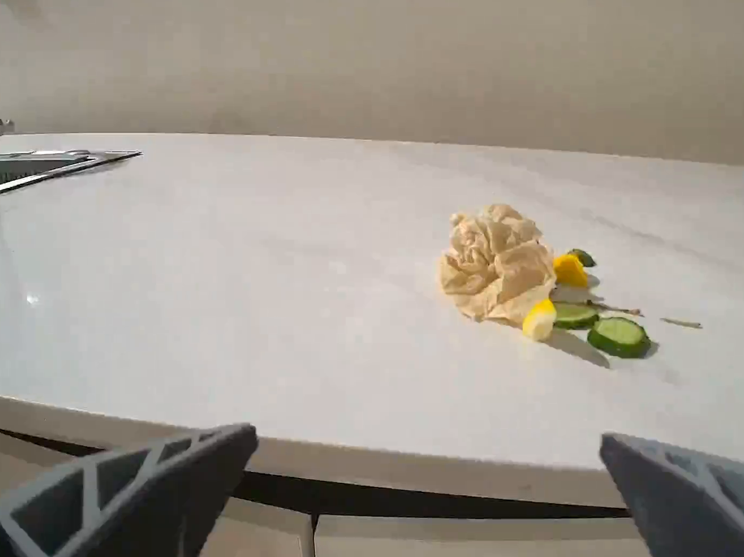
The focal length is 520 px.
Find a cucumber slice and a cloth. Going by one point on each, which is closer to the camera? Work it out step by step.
Cucumber slice: at (621, 337), depth ≈ 22.6 cm
Cloth: at (496, 267), depth ≈ 26.4 cm
Compare the depths: 22.6 < 26.4
Closer to the camera: cucumber slice
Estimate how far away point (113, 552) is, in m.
0.07
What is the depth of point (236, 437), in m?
0.10
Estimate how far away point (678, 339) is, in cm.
24.2
